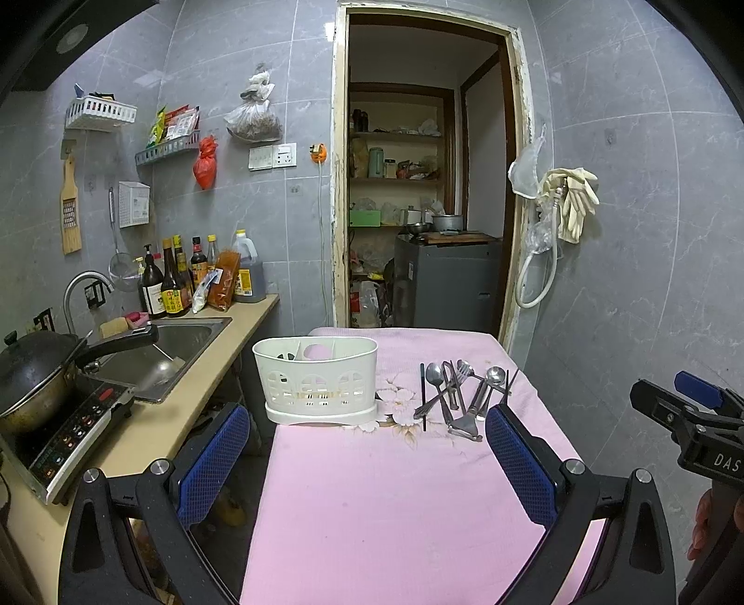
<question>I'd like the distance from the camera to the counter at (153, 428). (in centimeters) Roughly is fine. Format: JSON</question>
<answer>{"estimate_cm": 37}</answer>
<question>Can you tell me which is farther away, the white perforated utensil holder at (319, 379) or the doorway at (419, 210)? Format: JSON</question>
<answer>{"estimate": "doorway"}</answer>
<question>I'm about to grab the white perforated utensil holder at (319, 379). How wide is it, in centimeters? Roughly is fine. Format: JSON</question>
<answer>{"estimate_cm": 12}</answer>
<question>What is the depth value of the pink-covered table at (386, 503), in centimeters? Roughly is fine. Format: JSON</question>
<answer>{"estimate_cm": 31}</answer>
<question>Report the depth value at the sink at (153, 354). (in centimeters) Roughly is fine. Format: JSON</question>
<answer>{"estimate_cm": 71}</answer>
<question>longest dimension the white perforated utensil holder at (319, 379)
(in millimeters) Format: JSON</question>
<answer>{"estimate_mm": 175}</answer>
